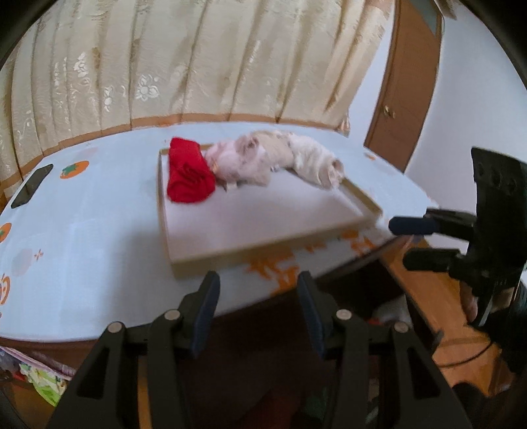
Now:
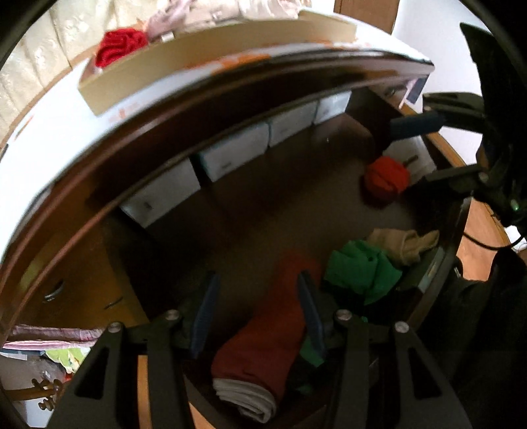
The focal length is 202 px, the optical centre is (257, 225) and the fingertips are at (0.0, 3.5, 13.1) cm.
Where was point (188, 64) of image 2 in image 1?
[251, 260]
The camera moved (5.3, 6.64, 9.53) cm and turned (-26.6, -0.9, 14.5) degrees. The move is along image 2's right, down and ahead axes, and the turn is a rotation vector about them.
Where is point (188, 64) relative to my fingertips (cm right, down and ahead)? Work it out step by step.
Match in image 1: (251, 260)
Lens distortion: too large to triangulate
Estimated depth: about 11.1 cm
Right of the camera: about -5.4 cm
Down from the camera: about -12.4 cm
From the fingertips = (right, down, depth) - fingertips = (-5.4, -12.4, 11.1) - (0.0, 3.5, 13.1) = (-5.4, -15.9, -2.0) cm
Would closing now pinch that exact spot? no
